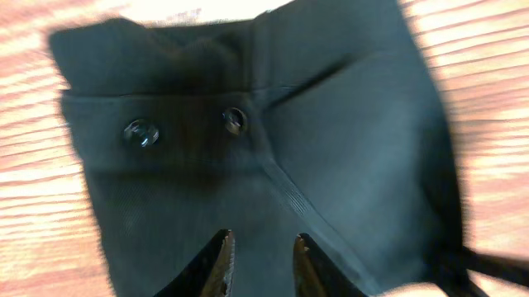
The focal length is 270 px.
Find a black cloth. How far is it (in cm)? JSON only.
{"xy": [335, 172], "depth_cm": 18.4}
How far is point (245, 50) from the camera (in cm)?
15.6
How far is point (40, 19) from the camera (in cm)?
14.0
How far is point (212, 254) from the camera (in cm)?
7.3
